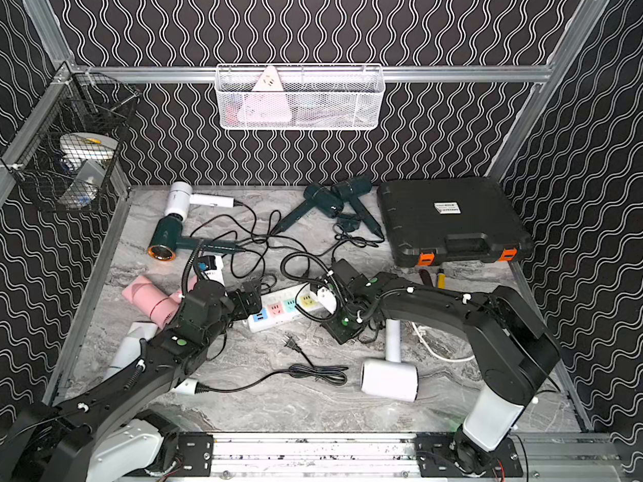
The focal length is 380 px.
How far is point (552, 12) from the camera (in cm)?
85.8
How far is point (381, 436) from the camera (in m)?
0.794
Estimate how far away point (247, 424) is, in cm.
80.2
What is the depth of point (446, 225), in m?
1.054
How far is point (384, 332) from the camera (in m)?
0.910
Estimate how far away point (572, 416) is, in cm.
81.9
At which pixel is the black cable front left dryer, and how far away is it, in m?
(333, 375), 0.853 m
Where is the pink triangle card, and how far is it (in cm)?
(267, 102), 88.5 cm
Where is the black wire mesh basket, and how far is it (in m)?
(68, 155), 0.830 m
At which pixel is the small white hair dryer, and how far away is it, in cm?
(180, 198), 113.6 cm
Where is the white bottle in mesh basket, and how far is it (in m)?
(83, 190), 0.838 m
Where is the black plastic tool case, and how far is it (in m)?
(429, 221), 1.069 m
